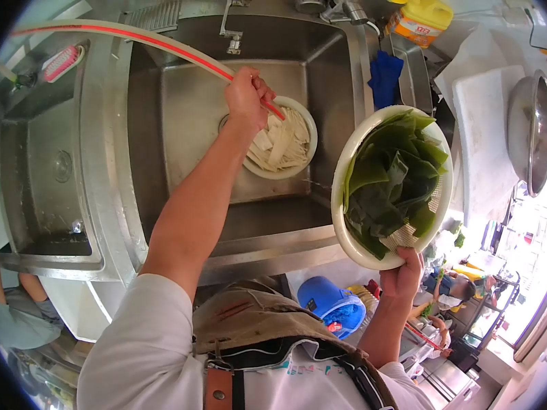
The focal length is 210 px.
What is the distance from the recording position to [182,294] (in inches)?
7.59

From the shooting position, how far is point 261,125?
0.328 m

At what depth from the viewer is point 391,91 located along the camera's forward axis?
0.378 meters

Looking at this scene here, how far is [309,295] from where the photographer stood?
4.464 ft

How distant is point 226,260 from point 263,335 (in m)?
0.268

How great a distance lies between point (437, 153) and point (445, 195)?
9.3cm

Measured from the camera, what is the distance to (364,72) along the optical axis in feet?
1.315

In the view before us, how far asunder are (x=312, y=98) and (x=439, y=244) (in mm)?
2267

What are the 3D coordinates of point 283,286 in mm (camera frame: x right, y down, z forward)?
(25, 224, 550)

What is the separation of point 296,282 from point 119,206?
138.1 centimetres

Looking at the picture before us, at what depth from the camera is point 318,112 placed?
0.606 meters

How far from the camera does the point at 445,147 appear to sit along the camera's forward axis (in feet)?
0.830

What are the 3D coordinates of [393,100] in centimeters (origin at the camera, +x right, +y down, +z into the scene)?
(27.6, -24.3, 38.5)

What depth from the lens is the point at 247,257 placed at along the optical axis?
17.85 inches

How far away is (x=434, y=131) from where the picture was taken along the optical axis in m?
0.246

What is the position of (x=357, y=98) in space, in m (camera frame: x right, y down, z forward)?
(0.195, -0.248, 0.418)
